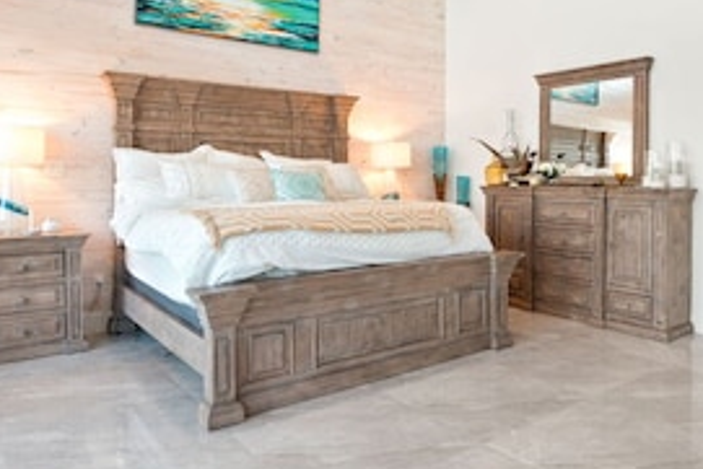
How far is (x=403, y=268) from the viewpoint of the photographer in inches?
137

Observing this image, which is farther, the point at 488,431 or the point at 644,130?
the point at 644,130

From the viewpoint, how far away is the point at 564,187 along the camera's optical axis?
4.58 m

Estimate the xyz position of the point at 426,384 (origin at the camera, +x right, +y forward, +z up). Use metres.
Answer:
(0.42, 3.30, -0.76)

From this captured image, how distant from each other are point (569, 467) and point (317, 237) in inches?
61.7

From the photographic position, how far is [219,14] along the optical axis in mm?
5009

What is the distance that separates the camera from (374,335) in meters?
3.38

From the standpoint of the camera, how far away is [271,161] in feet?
16.3

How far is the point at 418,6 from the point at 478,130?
1408mm

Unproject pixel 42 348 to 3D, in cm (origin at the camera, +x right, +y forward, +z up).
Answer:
(-176, 401, -64)

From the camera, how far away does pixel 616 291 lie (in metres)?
4.28

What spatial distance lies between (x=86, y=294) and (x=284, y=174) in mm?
1542

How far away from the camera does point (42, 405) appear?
322 centimetres

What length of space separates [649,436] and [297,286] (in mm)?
1687

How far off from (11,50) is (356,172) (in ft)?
8.26

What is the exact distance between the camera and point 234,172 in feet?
15.0

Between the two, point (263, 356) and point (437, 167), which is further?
point (437, 167)

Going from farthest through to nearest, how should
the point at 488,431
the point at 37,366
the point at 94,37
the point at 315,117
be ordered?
the point at 315,117
the point at 94,37
the point at 37,366
the point at 488,431

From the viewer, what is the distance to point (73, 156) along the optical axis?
15.0ft

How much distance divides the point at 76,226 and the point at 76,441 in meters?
2.15

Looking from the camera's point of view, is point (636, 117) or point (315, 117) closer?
point (636, 117)

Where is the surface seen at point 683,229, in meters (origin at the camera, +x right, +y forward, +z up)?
(2.31, 4.09, 0.05)

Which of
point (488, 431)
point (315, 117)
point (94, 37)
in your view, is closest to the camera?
point (488, 431)
